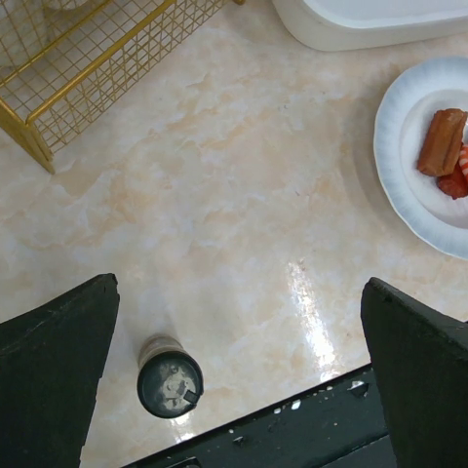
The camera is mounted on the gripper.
left or right of the gripper, the small black-capped shaker? Left, as far as I can tell.
How far must I push the gripper forward so the fingertips line up with the small black-capped shaker? 0.020 m ahead.
